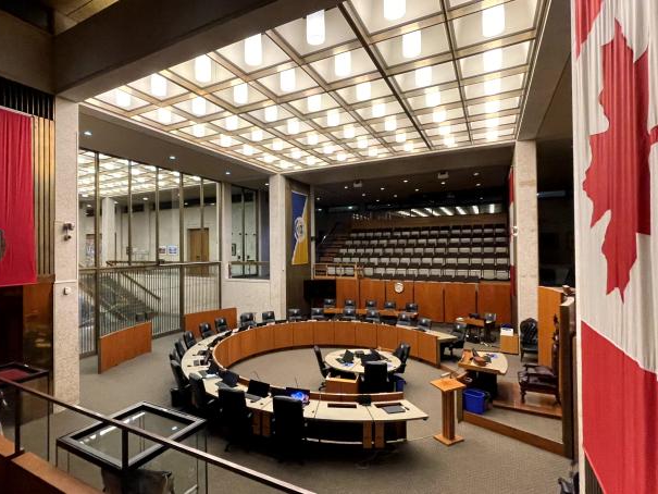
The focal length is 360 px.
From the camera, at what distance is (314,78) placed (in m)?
6.85

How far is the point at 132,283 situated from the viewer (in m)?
11.0

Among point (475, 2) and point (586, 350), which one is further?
point (475, 2)

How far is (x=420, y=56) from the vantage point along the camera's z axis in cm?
640

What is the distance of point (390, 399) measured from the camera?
6.02 metres

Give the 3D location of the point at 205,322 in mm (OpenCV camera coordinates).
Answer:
(-4312, 2606, 12036)

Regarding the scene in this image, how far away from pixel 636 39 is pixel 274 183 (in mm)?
13074

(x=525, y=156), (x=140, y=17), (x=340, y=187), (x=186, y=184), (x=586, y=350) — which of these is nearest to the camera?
(x=586, y=350)

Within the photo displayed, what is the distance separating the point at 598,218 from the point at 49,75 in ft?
26.2

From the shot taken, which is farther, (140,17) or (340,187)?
(340,187)

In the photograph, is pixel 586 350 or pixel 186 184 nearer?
pixel 586 350

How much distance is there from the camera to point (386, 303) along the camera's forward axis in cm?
1461

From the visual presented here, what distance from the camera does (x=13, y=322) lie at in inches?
227

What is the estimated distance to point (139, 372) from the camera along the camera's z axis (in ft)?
28.3

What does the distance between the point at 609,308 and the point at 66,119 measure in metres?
8.05

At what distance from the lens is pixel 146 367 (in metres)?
9.05

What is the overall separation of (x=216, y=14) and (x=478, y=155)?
393 inches

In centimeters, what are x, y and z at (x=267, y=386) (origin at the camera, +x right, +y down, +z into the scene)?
(-106, 233, 594)

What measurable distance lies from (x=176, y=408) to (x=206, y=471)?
12.0 ft

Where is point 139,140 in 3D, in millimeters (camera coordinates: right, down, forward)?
(-5042, -2810, 9072)

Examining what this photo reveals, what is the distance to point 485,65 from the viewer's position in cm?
681

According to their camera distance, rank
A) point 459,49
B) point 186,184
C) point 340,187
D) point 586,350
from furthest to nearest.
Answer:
point 340,187, point 186,184, point 459,49, point 586,350

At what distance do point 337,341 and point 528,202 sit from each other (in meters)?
6.80
